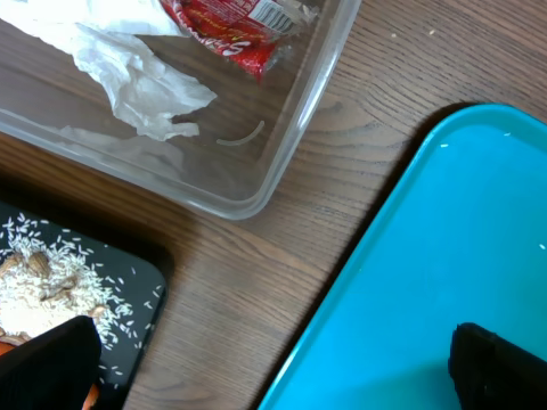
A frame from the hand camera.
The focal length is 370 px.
Estimate the camera's range to the surface at (245, 206). [inches] Number only. 7.4
Less than 20 in from the camera: is that where the surface at (430, 33) is? Reply YES or NO. YES
What distance separates the surface at (199, 326) from the camera in inches? Number only. 12.8
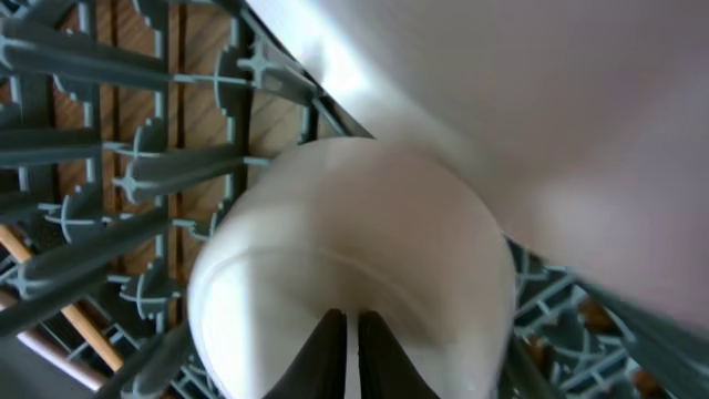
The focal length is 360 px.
Estimate the camera's range to the surface at (155, 143). [inches] Number only. 6.9
Less than 5 in from the camera: is that where the surface at (119, 277) is? Reply YES or NO. NO
What distance separates the surface at (291, 122) from the camera in inches? Number only. 7.4
